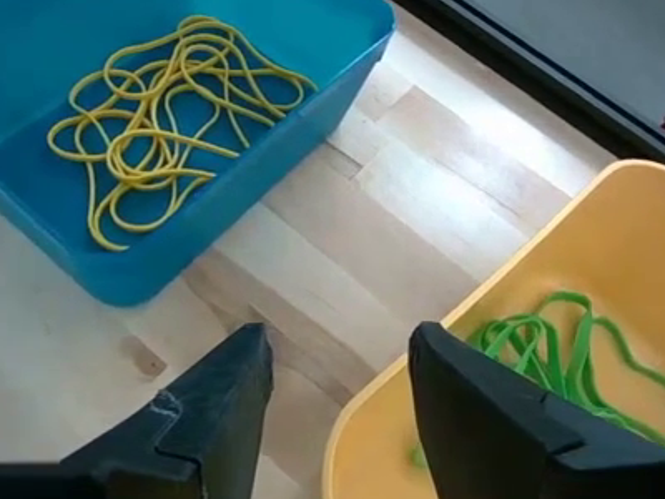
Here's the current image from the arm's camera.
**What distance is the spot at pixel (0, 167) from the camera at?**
24.1 cm.

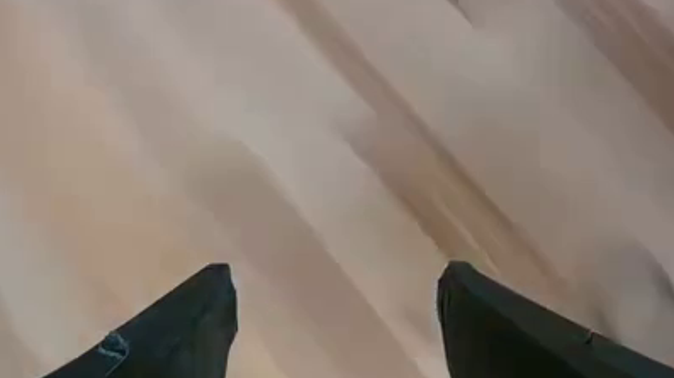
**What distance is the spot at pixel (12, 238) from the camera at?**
23.4 cm.

